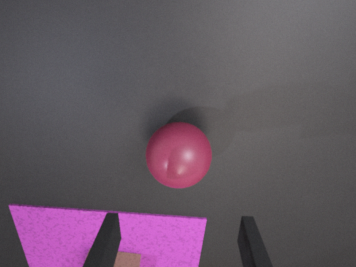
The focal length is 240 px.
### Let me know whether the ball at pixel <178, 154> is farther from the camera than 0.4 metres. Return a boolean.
false

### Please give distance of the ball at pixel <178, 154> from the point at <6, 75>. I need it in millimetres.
164

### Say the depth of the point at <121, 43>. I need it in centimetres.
19.7

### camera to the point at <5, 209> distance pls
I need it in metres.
0.288

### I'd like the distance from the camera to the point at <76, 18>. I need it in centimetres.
18.9

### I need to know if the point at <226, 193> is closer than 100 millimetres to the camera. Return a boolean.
false

